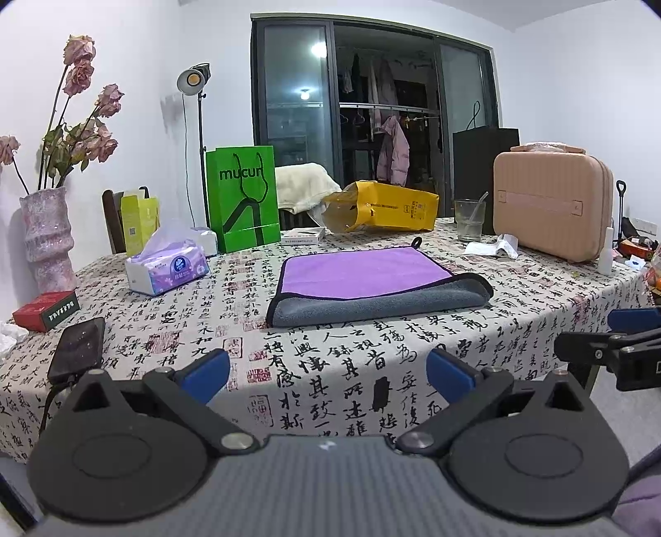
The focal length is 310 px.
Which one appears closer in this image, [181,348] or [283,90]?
[181,348]

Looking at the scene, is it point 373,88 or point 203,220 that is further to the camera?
point 373,88

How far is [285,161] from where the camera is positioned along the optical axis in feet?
7.49

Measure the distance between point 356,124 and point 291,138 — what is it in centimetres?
133.5

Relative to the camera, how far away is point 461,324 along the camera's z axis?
0.33 metres

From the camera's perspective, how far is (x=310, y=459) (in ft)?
0.18

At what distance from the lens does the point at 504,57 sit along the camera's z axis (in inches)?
86.58

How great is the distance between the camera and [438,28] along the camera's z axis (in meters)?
2.03

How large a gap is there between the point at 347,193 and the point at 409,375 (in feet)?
1.76

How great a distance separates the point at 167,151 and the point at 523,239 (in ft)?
6.50

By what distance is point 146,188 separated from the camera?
49.49 inches

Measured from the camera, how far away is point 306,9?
1782 mm

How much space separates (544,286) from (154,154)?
6.047 feet

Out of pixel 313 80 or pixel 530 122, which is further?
pixel 530 122

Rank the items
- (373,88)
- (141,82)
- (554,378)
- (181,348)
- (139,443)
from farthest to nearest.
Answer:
(373,88), (141,82), (181,348), (554,378), (139,443)

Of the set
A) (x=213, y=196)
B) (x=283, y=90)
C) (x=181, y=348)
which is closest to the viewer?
(x=181, y=348)

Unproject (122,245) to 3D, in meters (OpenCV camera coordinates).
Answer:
(-0.741, -0.107, 0.932)

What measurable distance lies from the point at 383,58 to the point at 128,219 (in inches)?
147.32

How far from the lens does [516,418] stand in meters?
0.06

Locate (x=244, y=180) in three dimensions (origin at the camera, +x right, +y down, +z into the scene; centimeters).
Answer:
(-21.4, -24.0, 73.8)

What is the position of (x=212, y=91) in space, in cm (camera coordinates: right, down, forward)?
(-80.1, -127.3, 175.4)

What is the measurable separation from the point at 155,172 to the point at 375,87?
2.80 meters

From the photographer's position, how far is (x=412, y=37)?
2.17 m
